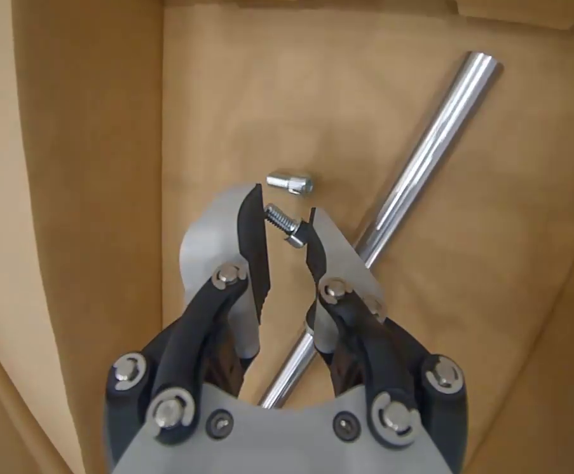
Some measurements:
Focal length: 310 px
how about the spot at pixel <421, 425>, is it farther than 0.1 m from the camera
no

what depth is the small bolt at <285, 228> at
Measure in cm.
roughly 13 cm

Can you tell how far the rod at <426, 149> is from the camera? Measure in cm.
roughly 12 cm

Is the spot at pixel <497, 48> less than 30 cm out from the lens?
yes

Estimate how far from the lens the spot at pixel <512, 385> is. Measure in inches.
roughly 6 in

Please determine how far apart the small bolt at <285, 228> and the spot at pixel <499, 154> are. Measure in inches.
roughly 4 in

